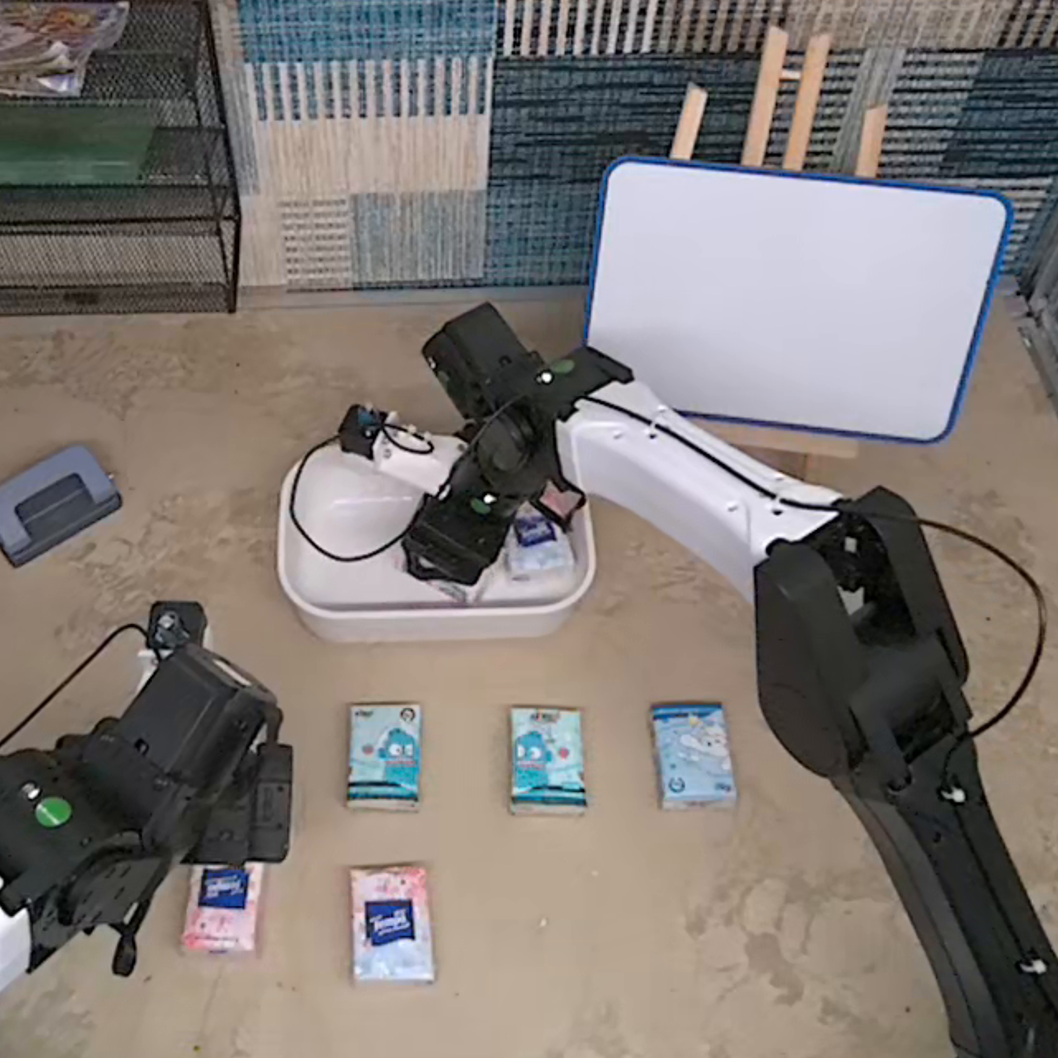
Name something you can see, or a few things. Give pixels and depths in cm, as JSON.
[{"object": "blue striped tissue pack", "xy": [694, 756], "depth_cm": 90.4}, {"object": "white plastic storage box", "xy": [349, 575], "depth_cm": 101.6}, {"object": "blue framed whiteboard", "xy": [849, 301], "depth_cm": 94.9}, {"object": "black wire mesh shelf", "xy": [14, 129], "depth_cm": 108.5}]
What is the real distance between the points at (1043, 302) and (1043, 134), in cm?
19.2
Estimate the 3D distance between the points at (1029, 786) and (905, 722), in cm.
37.4
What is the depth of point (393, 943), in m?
0.824
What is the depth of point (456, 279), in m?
1.257
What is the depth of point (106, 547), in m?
1.053
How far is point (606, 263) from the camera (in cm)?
98.4
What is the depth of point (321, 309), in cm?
124.3
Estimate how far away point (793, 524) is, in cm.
64.1
